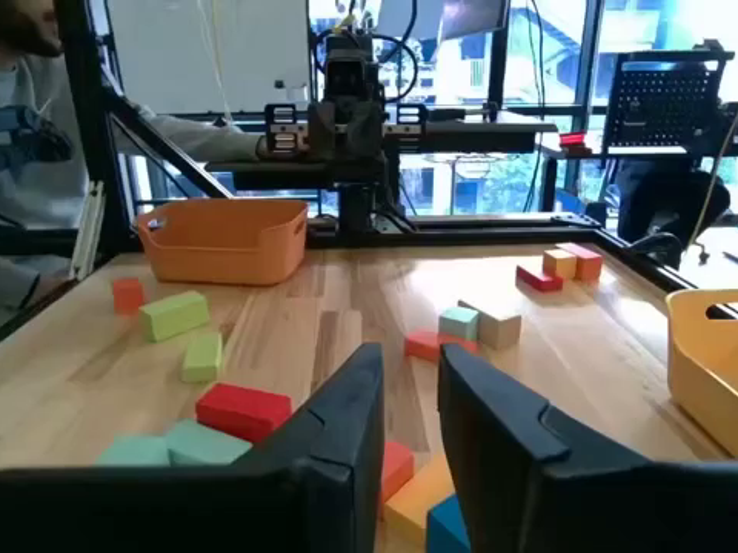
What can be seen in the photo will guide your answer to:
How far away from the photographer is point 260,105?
2996mm

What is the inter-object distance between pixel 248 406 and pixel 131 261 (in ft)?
1.497

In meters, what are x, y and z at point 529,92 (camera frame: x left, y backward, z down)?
(-1.102, -3.419, -1.262)

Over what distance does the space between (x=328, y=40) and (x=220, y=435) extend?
473mm

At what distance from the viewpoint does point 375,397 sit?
8.0cm

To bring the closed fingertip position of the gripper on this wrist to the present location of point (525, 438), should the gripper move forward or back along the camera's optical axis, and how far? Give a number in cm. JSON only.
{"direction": "back", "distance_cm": 4.5}

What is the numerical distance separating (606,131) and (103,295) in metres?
2.177

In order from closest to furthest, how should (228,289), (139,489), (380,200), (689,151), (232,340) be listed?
(139,489)
(232,340)
(228,289)
(380,200)
(689,151)

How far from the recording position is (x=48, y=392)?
0.408 m

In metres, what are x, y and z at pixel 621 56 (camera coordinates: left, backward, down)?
(-1.033, -2.028, -0.903)

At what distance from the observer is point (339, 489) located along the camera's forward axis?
51 millimetres

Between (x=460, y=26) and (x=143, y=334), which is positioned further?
(x=460, y=26)

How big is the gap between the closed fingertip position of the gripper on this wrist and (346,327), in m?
0.407

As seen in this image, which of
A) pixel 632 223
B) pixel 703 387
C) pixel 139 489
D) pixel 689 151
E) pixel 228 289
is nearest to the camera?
pixel 139 489

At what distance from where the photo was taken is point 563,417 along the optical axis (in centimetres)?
7.1

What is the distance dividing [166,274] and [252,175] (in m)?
0.539

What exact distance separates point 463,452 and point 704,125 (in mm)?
2645

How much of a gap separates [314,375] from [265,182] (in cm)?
76.8

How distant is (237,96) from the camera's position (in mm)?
2952

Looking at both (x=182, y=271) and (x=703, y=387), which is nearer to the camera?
(x=703, y=387)

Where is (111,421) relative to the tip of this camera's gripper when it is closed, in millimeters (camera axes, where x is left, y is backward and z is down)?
(203, -262, 90)

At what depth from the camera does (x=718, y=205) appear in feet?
8.450

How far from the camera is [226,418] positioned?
33.8cm

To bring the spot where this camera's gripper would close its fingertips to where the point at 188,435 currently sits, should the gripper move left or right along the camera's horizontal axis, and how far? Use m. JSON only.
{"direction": "left", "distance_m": 0.131}

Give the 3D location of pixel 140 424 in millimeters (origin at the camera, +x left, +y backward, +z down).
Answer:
(170, -369, 110)

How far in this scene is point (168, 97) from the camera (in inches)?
114.81

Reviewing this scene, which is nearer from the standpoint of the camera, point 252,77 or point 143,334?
point 143,334
